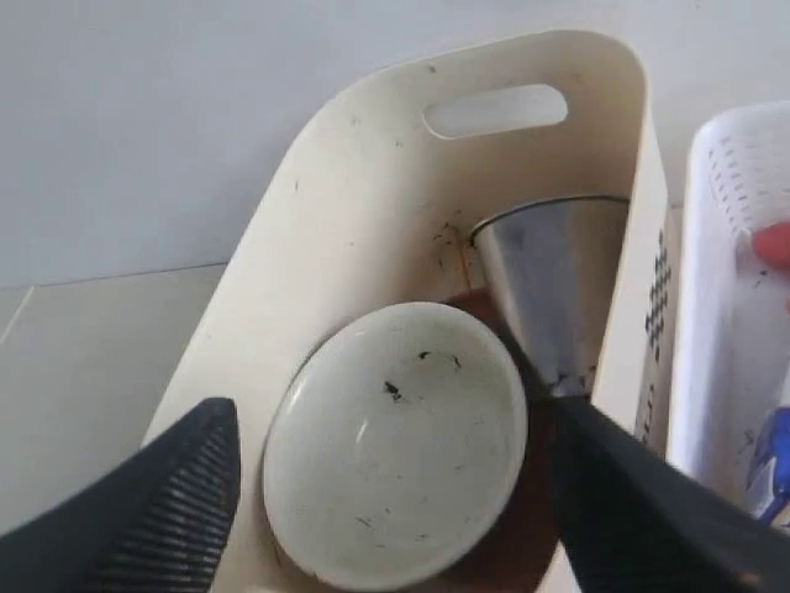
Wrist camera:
Q: From the tips of the fingers, how far is it to the brown plate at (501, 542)? Use inches. Answer in a sentence.
A: Measured at the fingertips, my distance to the brown plate is 6.3 inches.
Q: gripper axis vs the steel cup: inside 1 inch?
A: No
Q: What distance lies between the white speckled bowl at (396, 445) and the tips of the gripper? Use inches. Answer in a sentence.
A: The separation between the fingertips and the white speckled bowl measures 7.7 inches.
Q: What's the approach-axis offset to the steel cup from the fingertips? Use inches. Answer in a sentence.
A: Counting only the direction the gripper points, the steel cup is ahead of the jaw tips by 5.5 inches.
